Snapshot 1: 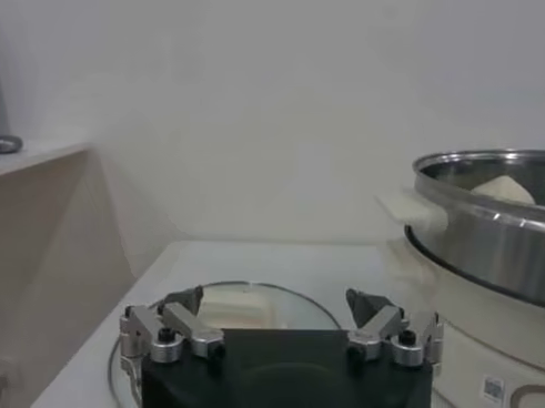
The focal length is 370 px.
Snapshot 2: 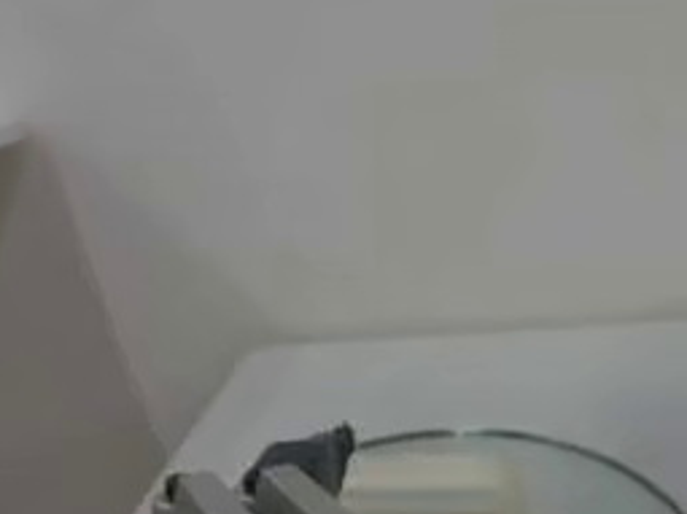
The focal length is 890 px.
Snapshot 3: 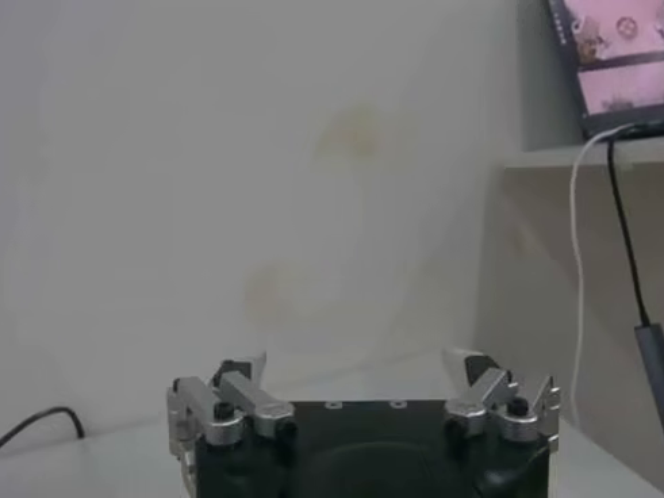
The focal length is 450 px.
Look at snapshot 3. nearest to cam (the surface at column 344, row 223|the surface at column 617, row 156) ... the surface at column 617, row 156
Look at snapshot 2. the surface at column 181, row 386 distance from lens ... 80 centimetres
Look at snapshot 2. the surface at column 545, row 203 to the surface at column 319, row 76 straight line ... 20 centimetres
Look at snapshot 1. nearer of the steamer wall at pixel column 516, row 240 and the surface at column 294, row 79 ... the steamer wall at pixel column 516, row 240
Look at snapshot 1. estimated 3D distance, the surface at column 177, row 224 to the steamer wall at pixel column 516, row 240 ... 61 centimetres
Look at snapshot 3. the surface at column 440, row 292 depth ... 63 centimetres
